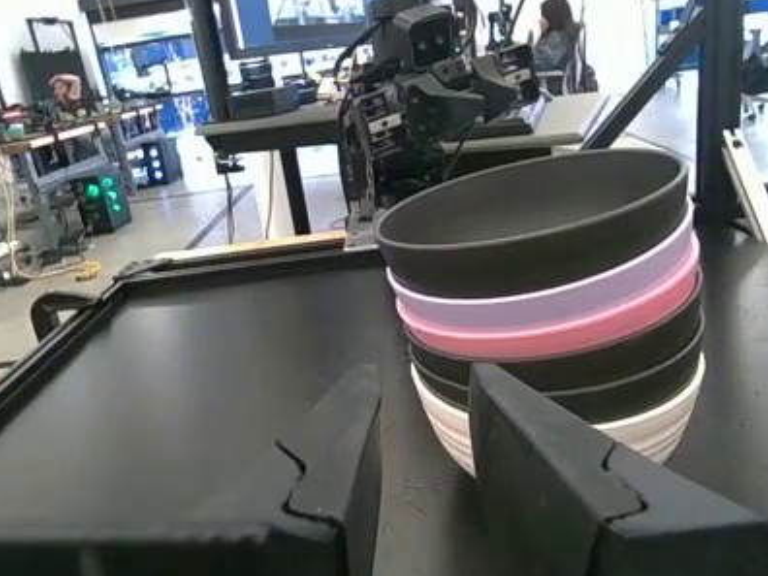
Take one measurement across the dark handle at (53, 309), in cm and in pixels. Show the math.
True size: about 6.5 cm
Endpoints: (31, 325), (77, 293)
Size in pixels = sqrt((77 - 31)^2 + (325 - 293)^2) = 56 px
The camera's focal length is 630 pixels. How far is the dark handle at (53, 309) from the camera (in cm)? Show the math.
Depth = focal length * true size / size in pixels = 630 * 6.5 / 56 = 73.1 cm
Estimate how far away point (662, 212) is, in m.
0.257
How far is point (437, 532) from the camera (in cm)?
33.6
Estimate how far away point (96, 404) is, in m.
0.529
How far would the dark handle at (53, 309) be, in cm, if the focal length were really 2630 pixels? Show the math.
Depth = focal length * true size / size in pixels = 2630 * 6.5 / 56 = 305.3 cm
